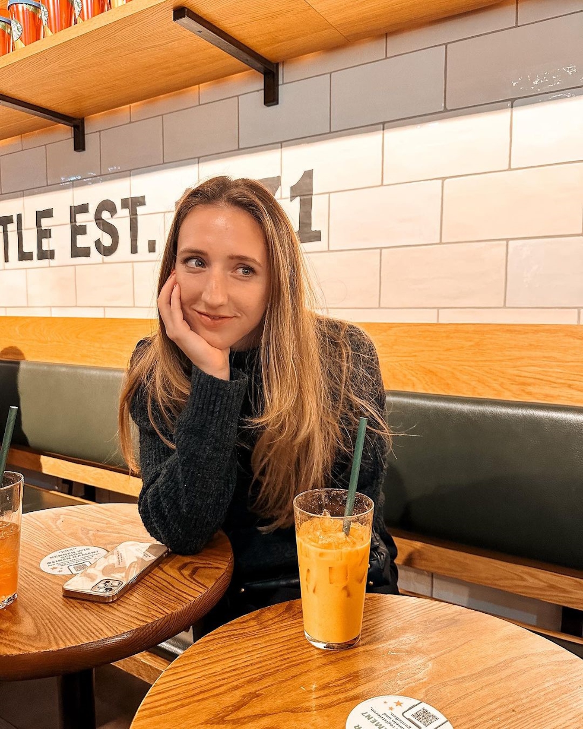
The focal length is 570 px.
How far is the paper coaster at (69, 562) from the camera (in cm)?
106.7
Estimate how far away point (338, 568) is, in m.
0.745
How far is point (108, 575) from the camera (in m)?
0.971
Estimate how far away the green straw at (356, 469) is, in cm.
76.2
